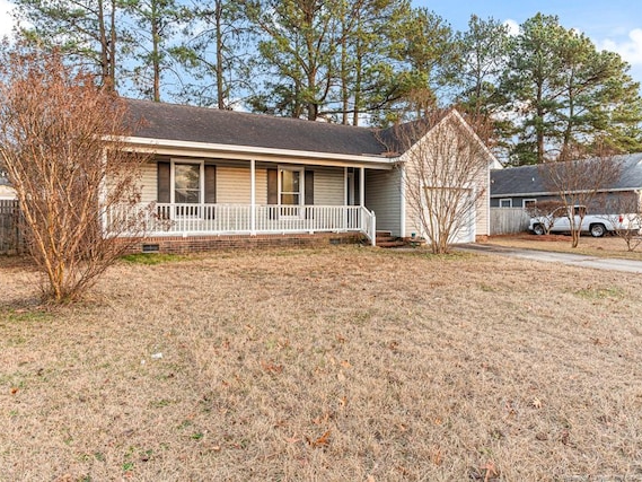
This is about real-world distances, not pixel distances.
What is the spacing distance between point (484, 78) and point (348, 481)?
3618cm

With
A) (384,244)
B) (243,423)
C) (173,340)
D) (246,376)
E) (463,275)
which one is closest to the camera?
(243,423)

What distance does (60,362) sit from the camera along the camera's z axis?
152 inches

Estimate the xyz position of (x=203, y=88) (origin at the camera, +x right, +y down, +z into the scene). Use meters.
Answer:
(-6.62, -8.60, 23.63)

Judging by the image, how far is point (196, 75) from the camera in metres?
23.3

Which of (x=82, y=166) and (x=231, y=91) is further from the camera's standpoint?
(x=231, y=91)

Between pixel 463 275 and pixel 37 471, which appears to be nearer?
pixel 37 471

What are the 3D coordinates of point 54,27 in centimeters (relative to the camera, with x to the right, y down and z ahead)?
(-1277, -1023, 2008)

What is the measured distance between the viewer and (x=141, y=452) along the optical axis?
99.3 inches

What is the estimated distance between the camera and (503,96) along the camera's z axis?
32.4 metres

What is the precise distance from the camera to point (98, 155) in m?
5.55

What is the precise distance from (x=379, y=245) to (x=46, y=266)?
10.6 m

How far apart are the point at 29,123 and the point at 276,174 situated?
10177 mm

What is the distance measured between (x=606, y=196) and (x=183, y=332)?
22962 millimetres

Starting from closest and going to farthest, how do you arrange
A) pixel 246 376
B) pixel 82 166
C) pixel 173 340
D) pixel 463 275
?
pixel 246 376 → pixel 173 340 → pixel 82 166 → pixel 463 275

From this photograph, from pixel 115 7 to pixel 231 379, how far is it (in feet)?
77.0

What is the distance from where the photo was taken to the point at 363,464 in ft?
7.89

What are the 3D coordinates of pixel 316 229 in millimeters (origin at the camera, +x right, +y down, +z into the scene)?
(-155, -392, 14500)

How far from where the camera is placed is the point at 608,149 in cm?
1661

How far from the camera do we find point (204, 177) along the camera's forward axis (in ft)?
44.9

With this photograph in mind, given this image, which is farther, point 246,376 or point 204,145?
point 204,145

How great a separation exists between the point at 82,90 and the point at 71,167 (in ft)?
3.62

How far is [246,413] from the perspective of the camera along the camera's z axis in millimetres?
2993
